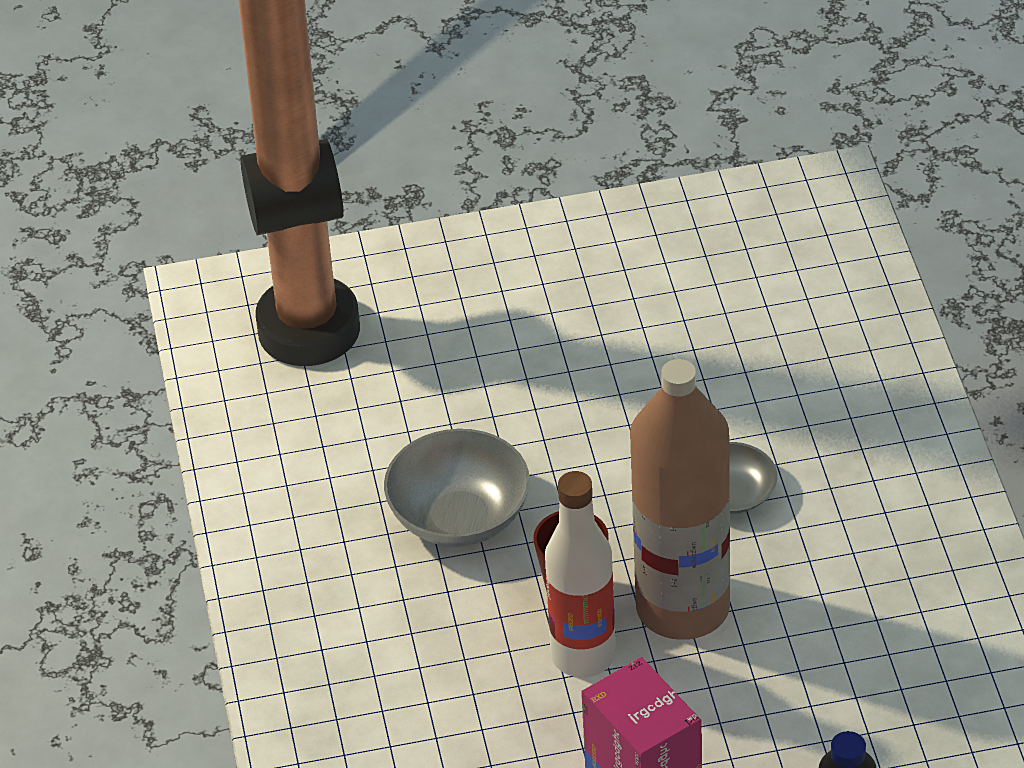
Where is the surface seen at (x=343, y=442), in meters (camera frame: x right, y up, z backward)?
(-0.164, -0.057, -3.649)

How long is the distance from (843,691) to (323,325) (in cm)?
66.8

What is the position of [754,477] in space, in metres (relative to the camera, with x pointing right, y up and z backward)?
(0.232, -0.090, -3.586)

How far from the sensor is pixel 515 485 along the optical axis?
3.568 metres

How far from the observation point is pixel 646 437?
3295 millimetres

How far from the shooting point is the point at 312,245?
3635 millimetres

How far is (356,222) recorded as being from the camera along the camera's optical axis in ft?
16.895

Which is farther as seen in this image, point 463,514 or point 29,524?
point 29,524

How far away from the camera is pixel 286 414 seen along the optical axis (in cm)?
367.9

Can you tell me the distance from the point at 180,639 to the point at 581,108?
108.4 centimetres

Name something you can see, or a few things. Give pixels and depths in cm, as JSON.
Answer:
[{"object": "bowl", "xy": [457, 486], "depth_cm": 359.6}]

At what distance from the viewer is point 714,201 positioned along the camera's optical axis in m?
3.861

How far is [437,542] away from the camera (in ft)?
11.525

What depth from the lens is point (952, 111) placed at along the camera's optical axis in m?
5.251

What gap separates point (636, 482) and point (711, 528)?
0.270 feet

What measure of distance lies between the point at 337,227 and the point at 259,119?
1633mm

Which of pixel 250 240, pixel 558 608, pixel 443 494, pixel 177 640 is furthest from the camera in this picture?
pixel 250 240
